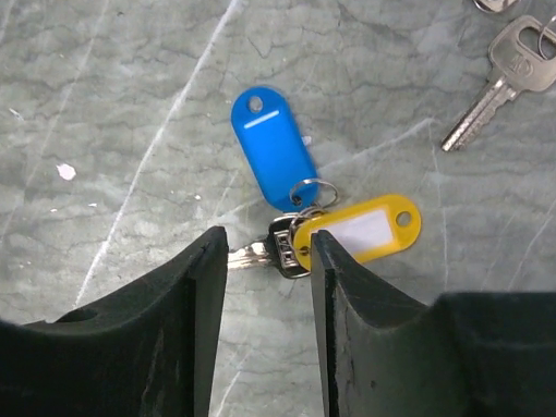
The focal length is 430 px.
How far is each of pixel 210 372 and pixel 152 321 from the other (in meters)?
0.059

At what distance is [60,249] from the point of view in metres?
0.183

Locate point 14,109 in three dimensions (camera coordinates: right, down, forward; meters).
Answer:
(-0.106, -0.040, 0.171)

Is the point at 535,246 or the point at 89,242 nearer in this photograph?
the point at 535,246

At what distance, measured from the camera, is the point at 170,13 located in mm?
155

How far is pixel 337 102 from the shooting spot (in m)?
0.156

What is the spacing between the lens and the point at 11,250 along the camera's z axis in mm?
185

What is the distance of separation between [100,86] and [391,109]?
0.366 feet

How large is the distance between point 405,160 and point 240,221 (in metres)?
0.067

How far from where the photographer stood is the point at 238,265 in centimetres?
17.5

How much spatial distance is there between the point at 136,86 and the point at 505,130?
0.454 ft

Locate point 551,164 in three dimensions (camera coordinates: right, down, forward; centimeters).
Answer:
(10.0, -1.6, 15.3)

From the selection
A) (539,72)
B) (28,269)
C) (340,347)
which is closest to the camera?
(340,347)

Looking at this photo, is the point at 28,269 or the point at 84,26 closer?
the point at 84,26

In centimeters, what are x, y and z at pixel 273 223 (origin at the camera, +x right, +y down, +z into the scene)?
(-0.2, 0.6, 16.7)

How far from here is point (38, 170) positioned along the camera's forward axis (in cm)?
17.6

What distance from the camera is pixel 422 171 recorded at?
158 mm

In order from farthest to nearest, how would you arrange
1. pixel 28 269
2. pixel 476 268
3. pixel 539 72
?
pixel 28 269, pixel 476 268, pixel 539 72

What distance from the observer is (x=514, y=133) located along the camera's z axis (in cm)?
15.2

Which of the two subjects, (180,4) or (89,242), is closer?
(180,4)

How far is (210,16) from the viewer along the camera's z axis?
154mm

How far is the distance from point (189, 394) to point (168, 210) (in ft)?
0.290

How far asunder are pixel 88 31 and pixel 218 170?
7.3 centimetres
